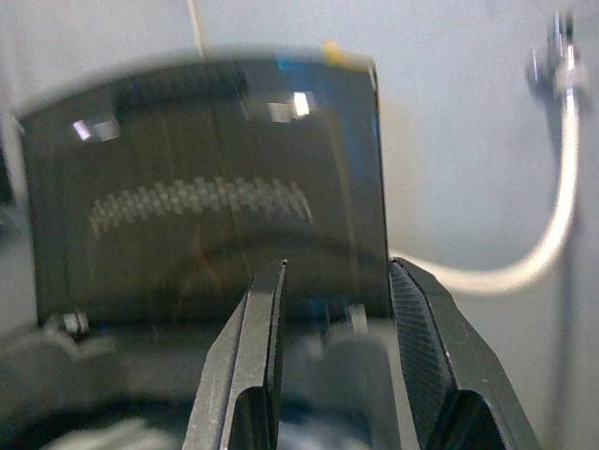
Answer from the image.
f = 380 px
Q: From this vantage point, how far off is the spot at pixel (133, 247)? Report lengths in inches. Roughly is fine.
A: 17 inches
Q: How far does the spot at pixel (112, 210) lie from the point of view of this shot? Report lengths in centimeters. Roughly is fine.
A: 44 centimeters
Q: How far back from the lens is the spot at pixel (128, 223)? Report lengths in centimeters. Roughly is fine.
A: 44 centimeters
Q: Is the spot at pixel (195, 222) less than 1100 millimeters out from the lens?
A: yes
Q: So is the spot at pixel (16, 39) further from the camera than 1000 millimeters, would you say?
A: no
